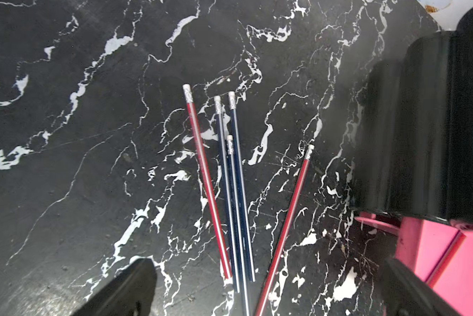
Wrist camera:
Checking alignment with the red pencil at pixel [310, 149]: does the arm go left or right? Tell me briefly.
To center on the red pencil at pixel [310, 149], the arm must translate right.
With 9 cm more along my pointing direction, would I still be short of the red pencil at pixel [310, 149]? True or false?
True
